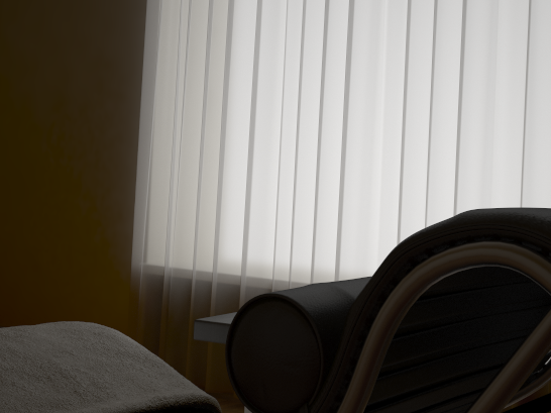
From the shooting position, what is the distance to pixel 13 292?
173 inches

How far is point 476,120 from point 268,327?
6.52 feet

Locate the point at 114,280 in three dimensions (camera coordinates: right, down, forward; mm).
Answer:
(-691, 316, 3939)

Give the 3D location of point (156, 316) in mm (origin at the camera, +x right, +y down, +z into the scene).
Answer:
(-475, 442, 3673)

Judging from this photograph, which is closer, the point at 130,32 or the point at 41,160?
the point at 130,32

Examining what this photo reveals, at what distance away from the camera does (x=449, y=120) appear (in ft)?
9.29

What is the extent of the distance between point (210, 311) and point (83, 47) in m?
1.45

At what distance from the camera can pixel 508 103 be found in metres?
2.71

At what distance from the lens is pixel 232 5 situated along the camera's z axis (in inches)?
134

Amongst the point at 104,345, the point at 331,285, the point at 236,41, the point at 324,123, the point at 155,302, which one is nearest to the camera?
the point at 331,285

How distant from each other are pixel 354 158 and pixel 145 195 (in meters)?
1.05

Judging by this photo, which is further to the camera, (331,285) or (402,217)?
(402,217)

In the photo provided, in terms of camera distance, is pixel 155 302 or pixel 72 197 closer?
pixel 155 302

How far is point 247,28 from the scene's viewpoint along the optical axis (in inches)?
133

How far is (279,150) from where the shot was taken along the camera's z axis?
130 inches

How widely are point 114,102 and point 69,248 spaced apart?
2.32 feet

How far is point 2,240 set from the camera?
446 centimetres

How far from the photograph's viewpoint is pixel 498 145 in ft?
8.94

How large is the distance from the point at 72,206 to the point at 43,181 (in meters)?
0.24

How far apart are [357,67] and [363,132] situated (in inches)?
9.0

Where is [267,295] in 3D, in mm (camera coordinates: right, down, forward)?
(-7, 91, 924)

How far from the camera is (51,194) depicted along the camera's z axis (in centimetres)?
422

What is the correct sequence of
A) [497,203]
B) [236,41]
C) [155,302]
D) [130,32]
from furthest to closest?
[130,32] → [155,302] → [236,41] → [497,203]
